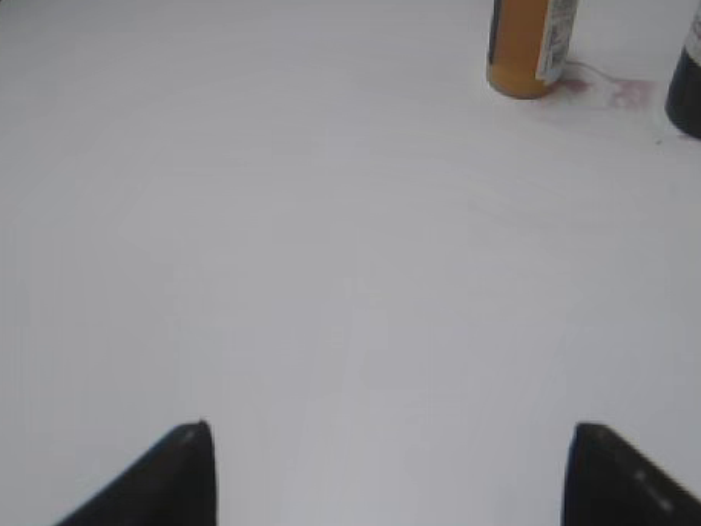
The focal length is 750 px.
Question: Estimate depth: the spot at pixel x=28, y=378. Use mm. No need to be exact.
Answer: Looks like 381 mm.

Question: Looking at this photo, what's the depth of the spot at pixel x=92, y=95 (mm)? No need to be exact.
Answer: About 524 mm from the camera.

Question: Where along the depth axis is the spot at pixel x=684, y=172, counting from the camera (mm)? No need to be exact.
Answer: Estimated at 447 mm.

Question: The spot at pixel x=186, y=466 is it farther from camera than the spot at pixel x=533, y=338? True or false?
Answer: false

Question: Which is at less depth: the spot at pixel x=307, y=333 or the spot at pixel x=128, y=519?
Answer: Going with the spot at pixel x=128, y=519.

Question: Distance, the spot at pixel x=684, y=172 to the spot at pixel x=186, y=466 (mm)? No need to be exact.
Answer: It comes to 418 mm.

